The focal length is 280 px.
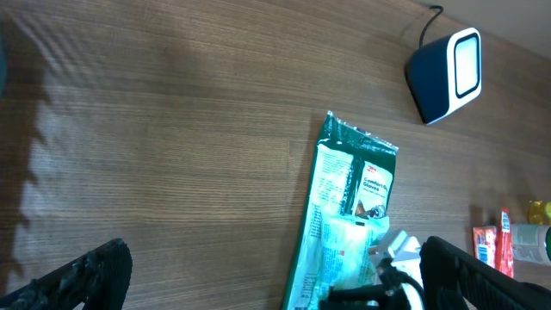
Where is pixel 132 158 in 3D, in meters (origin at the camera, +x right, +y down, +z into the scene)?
(-0.144, 0.002, 0.276)

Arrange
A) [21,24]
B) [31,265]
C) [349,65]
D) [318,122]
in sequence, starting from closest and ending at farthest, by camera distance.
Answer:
[31,265] < [21,24] < [318,122] < [349,65]

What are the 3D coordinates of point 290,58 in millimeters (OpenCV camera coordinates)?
(18, -130, 371)

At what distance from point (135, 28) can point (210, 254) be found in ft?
0.827

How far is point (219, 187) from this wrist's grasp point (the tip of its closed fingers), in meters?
0.221

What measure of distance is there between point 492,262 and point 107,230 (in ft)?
1.836

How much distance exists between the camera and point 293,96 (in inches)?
14.30

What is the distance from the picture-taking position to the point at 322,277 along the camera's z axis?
0.320 metres

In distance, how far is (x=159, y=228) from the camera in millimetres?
277

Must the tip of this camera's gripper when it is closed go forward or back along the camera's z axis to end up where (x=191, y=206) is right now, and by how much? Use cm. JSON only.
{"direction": "forward", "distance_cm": 19.8}

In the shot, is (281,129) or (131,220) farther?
(281,129)

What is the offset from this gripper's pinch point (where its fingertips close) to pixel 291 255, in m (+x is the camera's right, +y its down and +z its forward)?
(0.018, 0.084, 0.235)

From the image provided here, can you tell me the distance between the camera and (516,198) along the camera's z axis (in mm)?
543

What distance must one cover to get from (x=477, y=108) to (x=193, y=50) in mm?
526

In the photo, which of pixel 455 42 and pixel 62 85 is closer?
pixel 62 85

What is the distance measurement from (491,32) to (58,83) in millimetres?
761

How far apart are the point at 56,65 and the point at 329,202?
320 millimetres

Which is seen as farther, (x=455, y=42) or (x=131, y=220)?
(x=455, y=42)

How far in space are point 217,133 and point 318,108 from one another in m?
0.143

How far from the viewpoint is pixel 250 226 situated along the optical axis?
315mm

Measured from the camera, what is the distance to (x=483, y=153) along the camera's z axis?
0.518 metres

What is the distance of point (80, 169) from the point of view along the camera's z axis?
0.844ft

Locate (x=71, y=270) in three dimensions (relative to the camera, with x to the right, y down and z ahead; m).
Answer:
(-0.053, 0.029, 0.071)

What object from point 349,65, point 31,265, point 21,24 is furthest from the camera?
point 349,65

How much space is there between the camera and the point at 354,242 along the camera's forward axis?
1.061 feet

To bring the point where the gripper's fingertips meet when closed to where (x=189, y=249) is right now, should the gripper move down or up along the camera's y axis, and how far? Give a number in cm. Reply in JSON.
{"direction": "down", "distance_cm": 6.2}

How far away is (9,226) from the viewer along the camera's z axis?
9.12 inches
